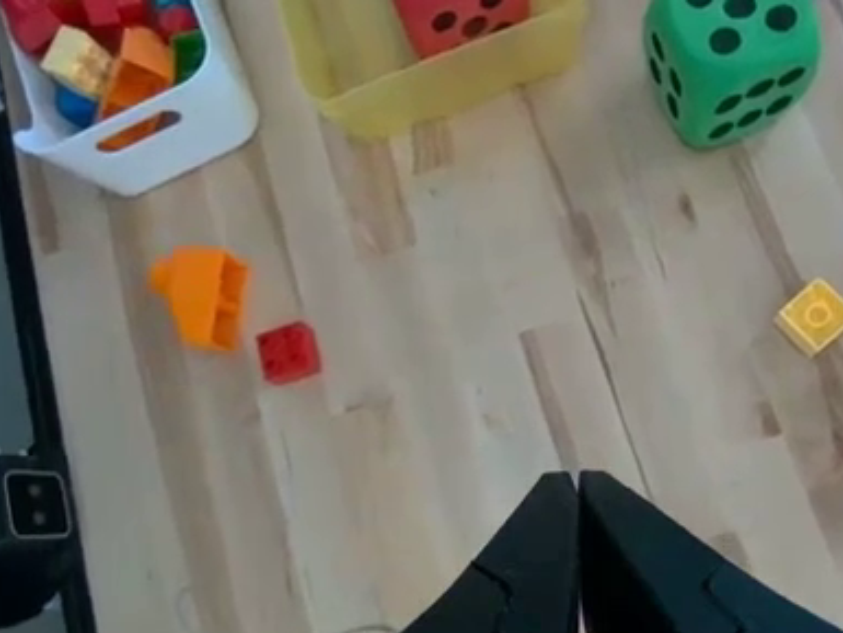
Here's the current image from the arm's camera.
Operator: To move the view from the small yellow block near column 817, row 314 over to the yellow plastic block near column 77, row 62, should the camera pan left or right?
Robot: left
Operator: If this photo were rotated 180 degrees, which side of the green die near column 730, row 47 would the yellow plastic block near column 77, row 62 be on: right or left?
Robot: right
Operator: If one arm comes in from the left edge of the photo and another from the right, which arm is nearer to the green die near column 730, row 47, left or right?
Robot: right
